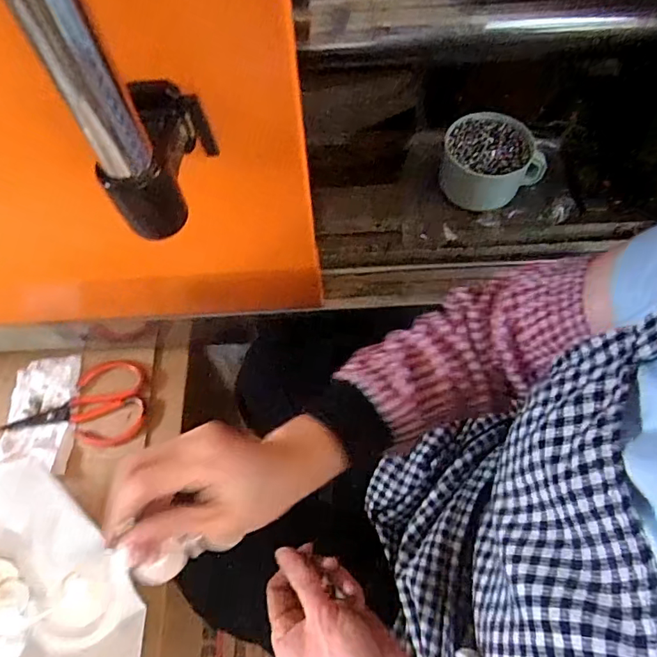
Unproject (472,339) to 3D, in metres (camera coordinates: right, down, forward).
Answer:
(0.114, 0.009, 0.402)

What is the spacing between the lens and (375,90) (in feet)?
1.85

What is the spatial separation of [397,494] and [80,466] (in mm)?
377

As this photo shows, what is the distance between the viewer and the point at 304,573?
368mm

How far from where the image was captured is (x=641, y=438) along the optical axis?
0.24 meters

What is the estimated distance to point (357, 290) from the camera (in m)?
0.58

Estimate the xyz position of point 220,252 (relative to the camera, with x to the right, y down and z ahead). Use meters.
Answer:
(-0.087, -0.061, 0.408)

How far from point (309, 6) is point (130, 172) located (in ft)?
1.28

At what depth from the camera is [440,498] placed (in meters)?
0.48

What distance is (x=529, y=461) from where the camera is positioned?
1.034 ft

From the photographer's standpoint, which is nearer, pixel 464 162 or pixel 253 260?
pixel 253 260

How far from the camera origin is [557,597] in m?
0.26

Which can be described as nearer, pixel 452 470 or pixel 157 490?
pixel 157 490

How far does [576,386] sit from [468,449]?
0.21 metres

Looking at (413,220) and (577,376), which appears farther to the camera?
(413,220)

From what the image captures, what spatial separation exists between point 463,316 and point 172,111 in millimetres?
261

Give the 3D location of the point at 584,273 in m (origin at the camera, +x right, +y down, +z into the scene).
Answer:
(0.169, -0.036, 0.333)

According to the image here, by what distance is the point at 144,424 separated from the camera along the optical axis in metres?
0.63

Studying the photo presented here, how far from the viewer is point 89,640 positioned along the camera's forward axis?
1.064 feet

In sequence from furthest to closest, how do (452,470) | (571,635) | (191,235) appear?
(452,470)
(191,235)
(571,635)

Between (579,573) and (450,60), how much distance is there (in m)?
0.48

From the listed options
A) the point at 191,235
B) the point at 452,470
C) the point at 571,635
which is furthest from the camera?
the point at 452,470

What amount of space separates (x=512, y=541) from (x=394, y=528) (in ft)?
0.72
